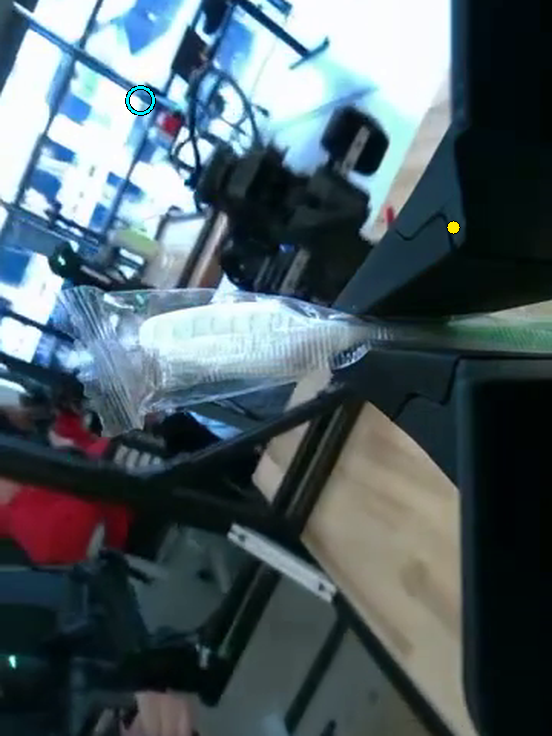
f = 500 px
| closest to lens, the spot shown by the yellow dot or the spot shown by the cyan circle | the spot shown by the yellow dot |
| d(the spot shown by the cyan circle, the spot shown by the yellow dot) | 451.8 cm |
